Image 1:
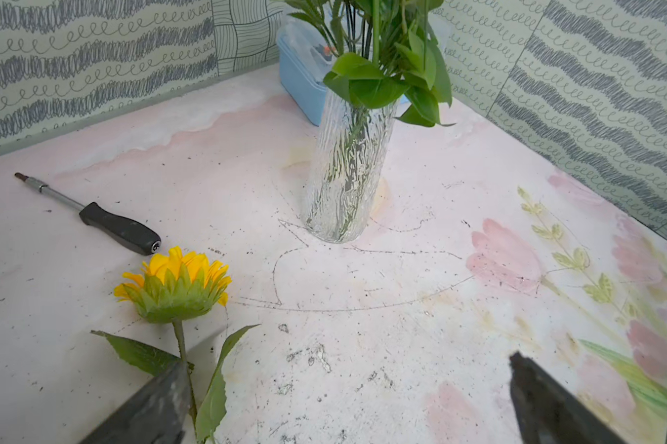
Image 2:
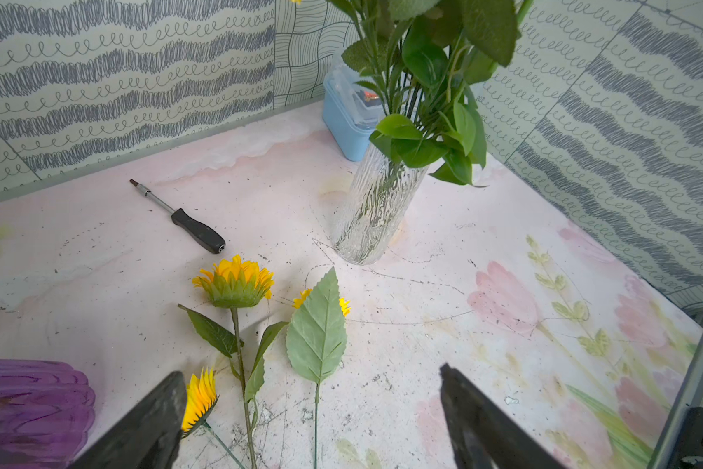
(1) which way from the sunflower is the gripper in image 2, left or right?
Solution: right
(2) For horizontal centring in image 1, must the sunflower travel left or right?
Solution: right
